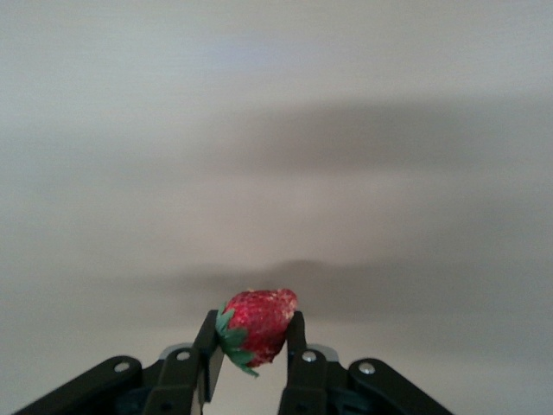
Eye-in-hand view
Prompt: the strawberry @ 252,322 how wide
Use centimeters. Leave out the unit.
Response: 3.0

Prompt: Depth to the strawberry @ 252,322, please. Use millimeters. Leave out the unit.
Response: 133

